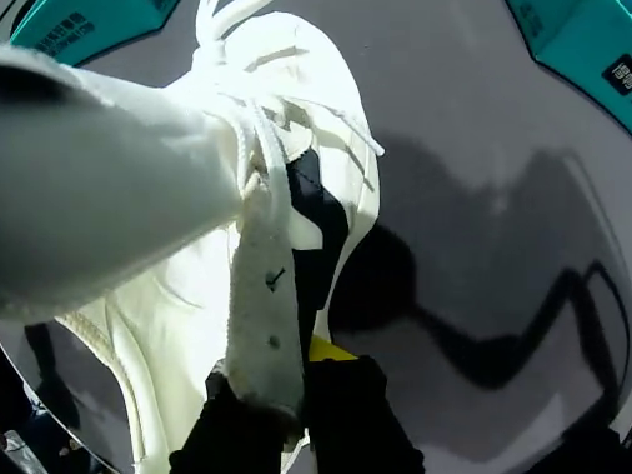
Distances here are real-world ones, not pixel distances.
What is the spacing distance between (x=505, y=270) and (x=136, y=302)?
27.7 centimetres

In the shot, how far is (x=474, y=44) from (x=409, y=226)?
0.602 ft

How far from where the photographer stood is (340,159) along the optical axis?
0.15m

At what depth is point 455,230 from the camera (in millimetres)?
156

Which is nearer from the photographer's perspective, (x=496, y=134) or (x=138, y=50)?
(x=496, y=134)

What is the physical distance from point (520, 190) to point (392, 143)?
0.10 m

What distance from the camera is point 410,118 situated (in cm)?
16.2

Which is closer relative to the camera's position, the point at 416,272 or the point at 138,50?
the point at 416,272

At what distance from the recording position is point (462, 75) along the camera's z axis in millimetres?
157

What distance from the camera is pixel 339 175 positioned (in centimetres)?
15.2

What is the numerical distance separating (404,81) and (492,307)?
0.562 ft

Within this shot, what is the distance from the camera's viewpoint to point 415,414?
0.15 m

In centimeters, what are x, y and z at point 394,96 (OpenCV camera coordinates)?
(5.7, -9.8, 16.3)

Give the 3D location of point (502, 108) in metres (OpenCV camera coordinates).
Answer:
(0.151, -0.101, 0.153)

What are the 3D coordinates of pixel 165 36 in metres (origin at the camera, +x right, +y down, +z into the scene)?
(-0.158, -0.220, 0.191)

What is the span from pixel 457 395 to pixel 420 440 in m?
0.05

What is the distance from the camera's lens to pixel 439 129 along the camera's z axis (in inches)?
6.26

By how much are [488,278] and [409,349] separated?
0.239ft

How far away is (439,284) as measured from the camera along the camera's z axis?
15.6cm

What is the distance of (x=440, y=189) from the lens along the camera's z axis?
158 mm
